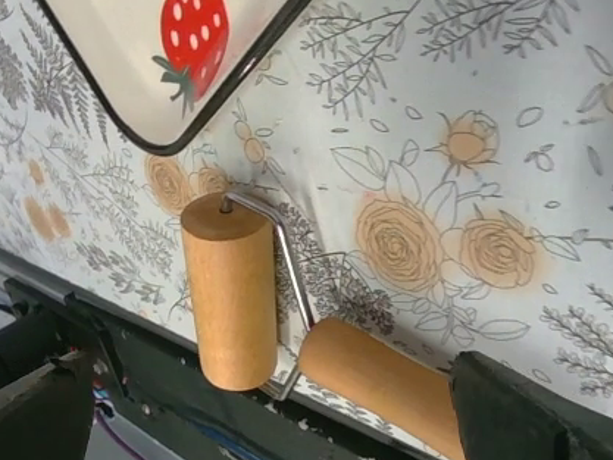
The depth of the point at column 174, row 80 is 11 inches.
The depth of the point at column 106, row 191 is 16 inches.
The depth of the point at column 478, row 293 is 9 inches.
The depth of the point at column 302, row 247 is 11 inches.
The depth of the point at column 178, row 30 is 11 inches.
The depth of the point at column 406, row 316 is 10 inches.
